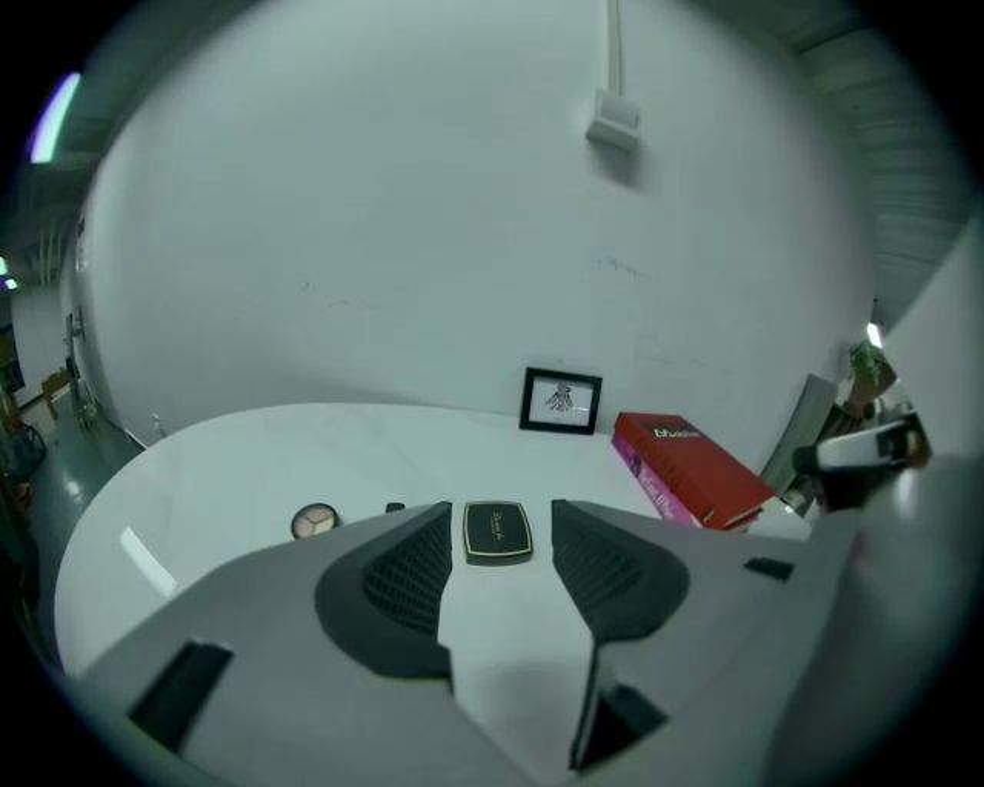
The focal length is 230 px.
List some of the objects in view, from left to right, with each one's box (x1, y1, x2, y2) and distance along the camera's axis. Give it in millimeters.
1. small black object: [464, 501, 534, 566]; 204 mm
2. pink book: [612, 435, 700, 527]; 257 mm

